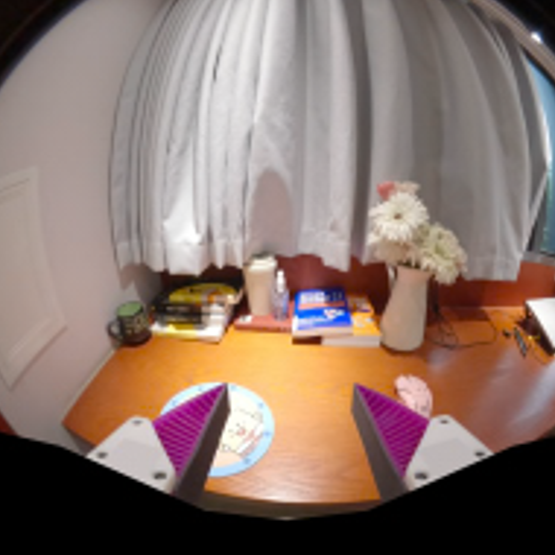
Prompt: For this image, determine the depth of the point at 378,308. (Unit: inches) Round it. Reply in plain English.
Response: About 29 inches from the camera.

Prompt: Given the point at 343,124 and the point at 430,127, return the one closer to the camera. Reply in plain English.
Response: That would be the point at 343,124.

Prompt: Is the point at 214,135 nearer to the camera than the point at 319,325, or the other way round? Reply in plain English.
Response: The point at 214,135 is in front.

Prompt: In this picture, how far from the camera is the point at 179,354 in inches? Round it. Reply in plain English.
Response: It's roughly 23 inches from the lens.

